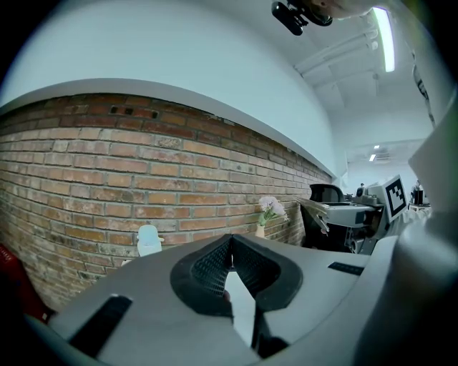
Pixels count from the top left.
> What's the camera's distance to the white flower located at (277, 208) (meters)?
0.526 m
